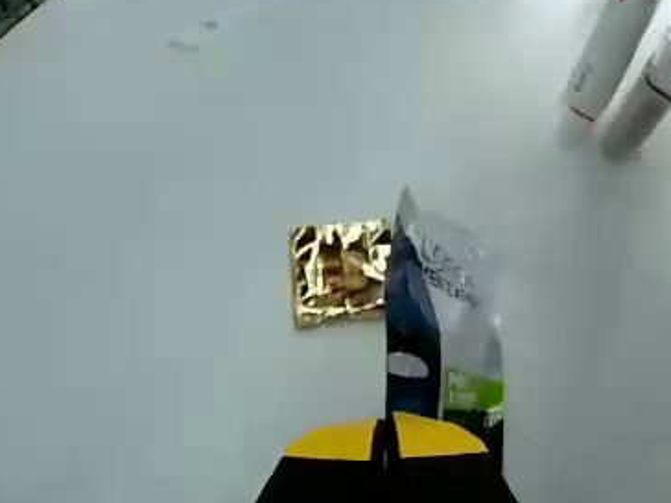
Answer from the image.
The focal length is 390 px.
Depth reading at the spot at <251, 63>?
0.323m
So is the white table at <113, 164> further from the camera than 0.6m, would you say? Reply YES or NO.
NO
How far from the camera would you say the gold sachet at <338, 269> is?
0.228m
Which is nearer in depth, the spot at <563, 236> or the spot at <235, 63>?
The spot at <563, 236>
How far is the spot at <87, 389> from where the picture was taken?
0.201m
